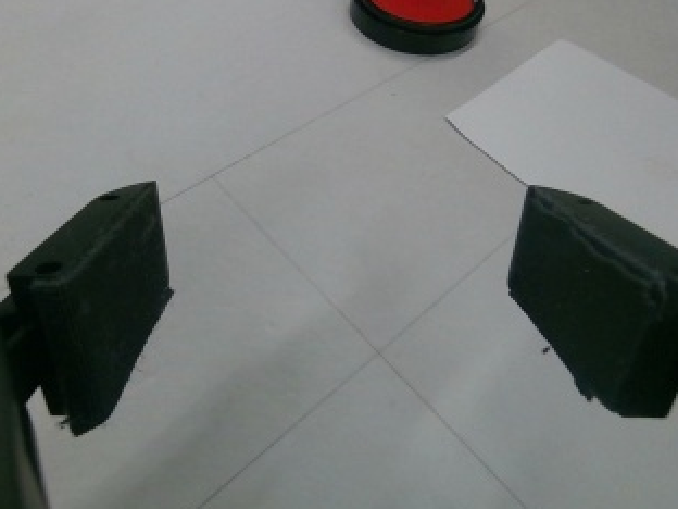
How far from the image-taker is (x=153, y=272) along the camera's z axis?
94 millimetres

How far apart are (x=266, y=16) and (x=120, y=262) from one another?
0.657ft

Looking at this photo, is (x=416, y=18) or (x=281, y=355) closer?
(x=281, y=355)

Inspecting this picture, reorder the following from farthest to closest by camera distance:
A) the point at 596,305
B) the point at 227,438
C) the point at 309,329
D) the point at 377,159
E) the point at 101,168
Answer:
the point at 377,159, the point at 101,168, the point at 309,329, the point at 227,438, the point at 596,305

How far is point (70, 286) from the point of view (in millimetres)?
66

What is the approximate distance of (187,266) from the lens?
0.503 feet

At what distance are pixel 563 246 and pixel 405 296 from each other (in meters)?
0.07

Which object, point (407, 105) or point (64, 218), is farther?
point (407, 105)

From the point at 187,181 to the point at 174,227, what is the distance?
0.02 metres

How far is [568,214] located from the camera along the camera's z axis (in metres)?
0.09

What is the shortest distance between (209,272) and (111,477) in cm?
6.5

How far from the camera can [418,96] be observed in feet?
0.71

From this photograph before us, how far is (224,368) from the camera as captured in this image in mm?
136

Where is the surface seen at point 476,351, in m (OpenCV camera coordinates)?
(0.043, 0.030, 0.151)

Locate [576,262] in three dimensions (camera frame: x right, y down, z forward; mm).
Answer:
(42, 1, 86)

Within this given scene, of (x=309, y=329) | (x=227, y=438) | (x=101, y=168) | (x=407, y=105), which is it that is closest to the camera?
(x=227, y=438)

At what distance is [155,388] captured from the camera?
0.13 m

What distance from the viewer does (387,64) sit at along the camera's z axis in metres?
0.23

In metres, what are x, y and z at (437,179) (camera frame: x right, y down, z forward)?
(0.039, -0.030, 0.190)

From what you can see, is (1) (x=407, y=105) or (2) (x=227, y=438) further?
(1) (x=407, y=105)

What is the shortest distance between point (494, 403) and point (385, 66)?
160 mm

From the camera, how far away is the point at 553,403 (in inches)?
5.71

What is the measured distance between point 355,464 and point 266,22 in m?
0.21
